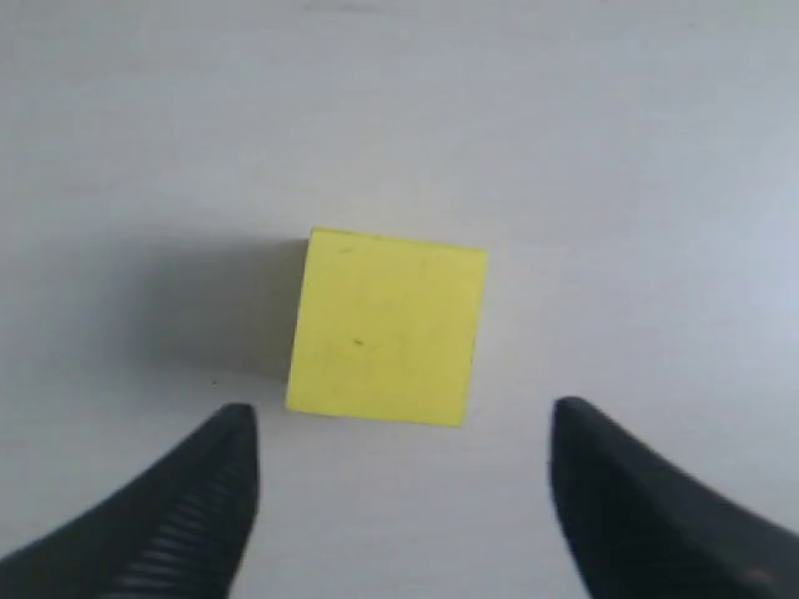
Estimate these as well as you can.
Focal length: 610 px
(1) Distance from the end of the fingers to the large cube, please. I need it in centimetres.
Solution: About 8.9 cm.
